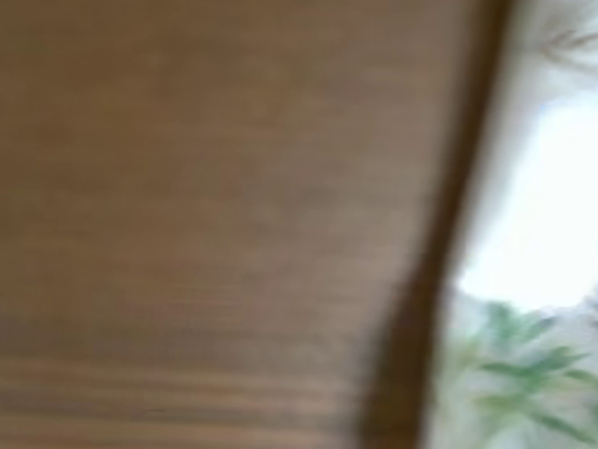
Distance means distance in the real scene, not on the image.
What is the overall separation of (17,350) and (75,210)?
43 mm

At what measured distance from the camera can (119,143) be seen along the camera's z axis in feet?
0.55

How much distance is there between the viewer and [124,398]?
20.0 cm

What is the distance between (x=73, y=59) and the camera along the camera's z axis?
6.26 inches

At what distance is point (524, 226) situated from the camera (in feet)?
0.56

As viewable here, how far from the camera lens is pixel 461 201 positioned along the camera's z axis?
0.19 meters

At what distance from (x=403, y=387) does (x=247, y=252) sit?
0.06 meters

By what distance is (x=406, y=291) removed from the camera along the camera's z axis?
0.20m

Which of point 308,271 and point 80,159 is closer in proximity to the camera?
point 80,159

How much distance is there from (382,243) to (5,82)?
0.314 feet

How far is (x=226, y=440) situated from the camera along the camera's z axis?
210 mm

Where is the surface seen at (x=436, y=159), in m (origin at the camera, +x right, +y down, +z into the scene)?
(0.032, -0.015, 0.180)

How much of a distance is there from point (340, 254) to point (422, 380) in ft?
0.15

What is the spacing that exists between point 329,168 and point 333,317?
0.04 metres

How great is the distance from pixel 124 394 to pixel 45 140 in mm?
73

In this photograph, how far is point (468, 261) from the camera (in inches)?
7.16

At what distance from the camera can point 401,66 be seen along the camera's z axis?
169 mm

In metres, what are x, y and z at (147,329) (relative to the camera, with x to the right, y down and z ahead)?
(-0.039, 0.027, 0.191)

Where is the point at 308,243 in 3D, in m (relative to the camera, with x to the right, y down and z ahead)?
(0.002, 0.005, 0.186)

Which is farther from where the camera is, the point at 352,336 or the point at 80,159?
the point at 352,336
